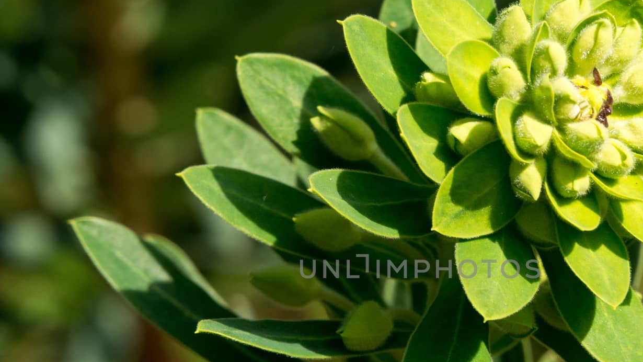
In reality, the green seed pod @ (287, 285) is 0.7 centimetres wide.
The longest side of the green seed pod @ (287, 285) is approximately 1.3 centimetres.
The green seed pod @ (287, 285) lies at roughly 25.1 centimetres from the camera.
